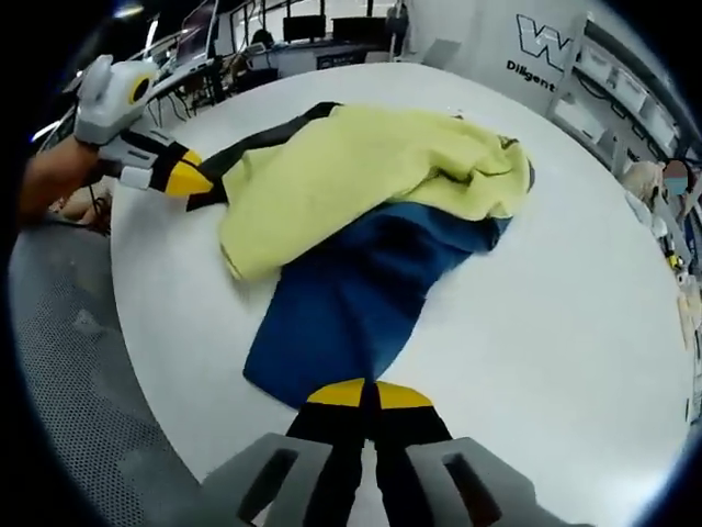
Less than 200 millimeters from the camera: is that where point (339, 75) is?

Nope.

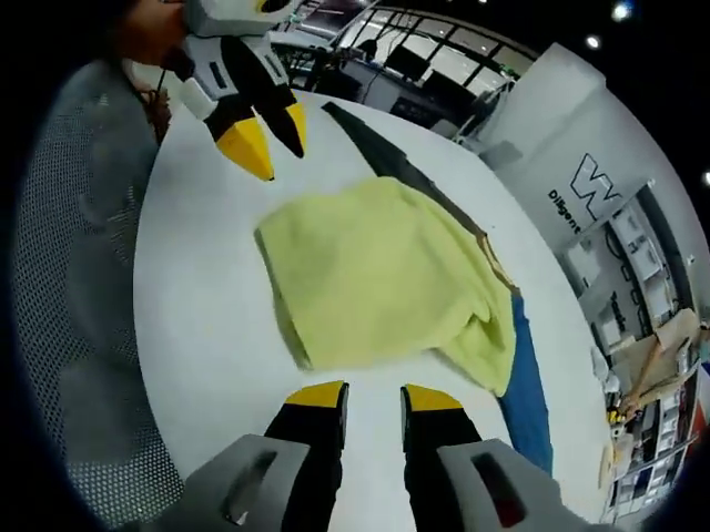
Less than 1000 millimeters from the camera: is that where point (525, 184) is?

Nope.

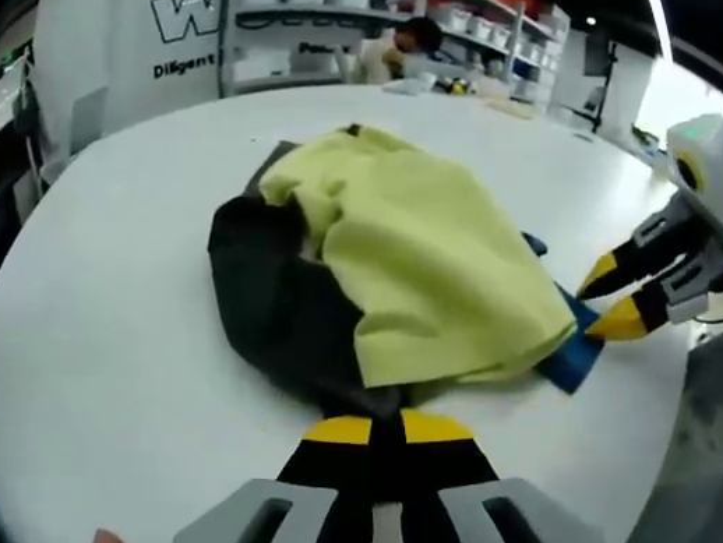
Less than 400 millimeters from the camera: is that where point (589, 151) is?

Nope.

